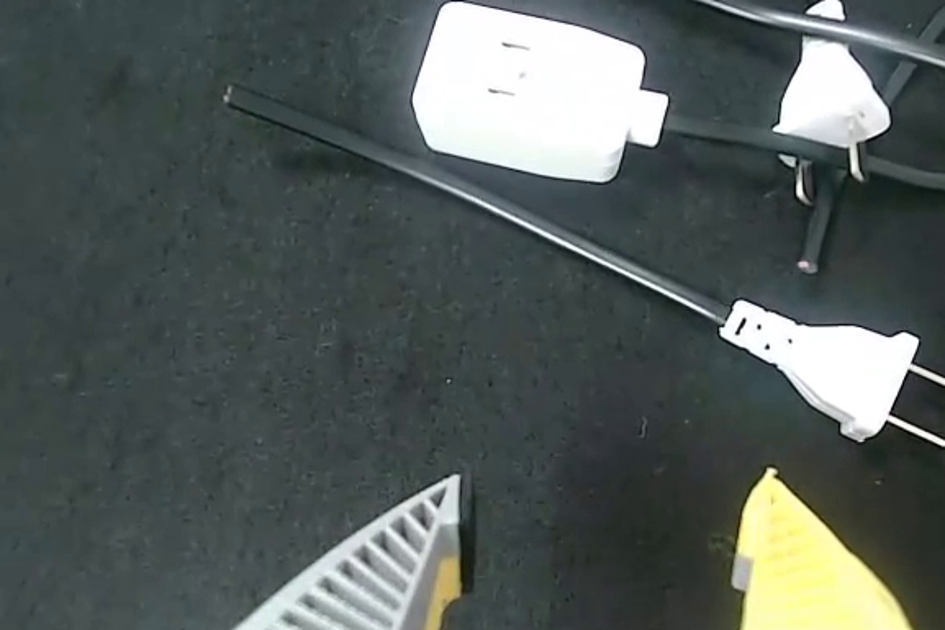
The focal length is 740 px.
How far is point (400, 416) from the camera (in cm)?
17.6
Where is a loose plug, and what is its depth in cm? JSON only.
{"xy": [827, 355], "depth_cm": 16.1}
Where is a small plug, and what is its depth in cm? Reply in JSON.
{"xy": [834, 107], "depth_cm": 16.7}
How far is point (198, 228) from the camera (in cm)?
18.7
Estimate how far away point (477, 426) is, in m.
0.174
